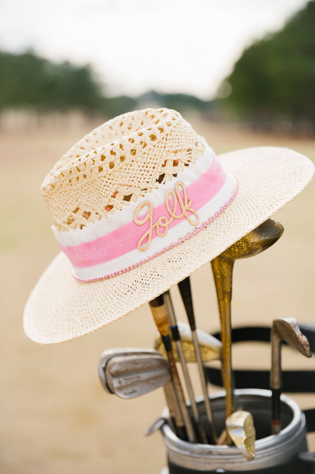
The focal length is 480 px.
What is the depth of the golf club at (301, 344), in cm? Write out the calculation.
Endpoints: (280, 318), (278, 433)
True size: about 17.0 cm
Size in pixels = sqrt((280 - 278)^2 + (433 - 318)^2) = 115 px
Distance = focal length * true size / size in pixels = 480 * 17.0 / 115 = 71.0 cm
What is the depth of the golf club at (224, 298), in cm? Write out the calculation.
Endpoints: (280, 223), (227, 417)
True size: about 29.8 cm
Size in pixels = sqrt((280 - 227)^2 + (417 - 223)^2) = 201 px
Distance = focal length * true size / size in pixels = 480 * 29.8 / 201 = 71.2 cm
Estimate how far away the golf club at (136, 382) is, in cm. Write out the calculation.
Endpoints: (98, 366), (182, 419)
True size: about 15.4 cm
Size in pixels = sqrt((182 - 98)^2 + (419 - 366)^2) = 99 px
Distance = focal length * true size / size in pixels = 480 * 15.4 / 99 = 74.7 cm
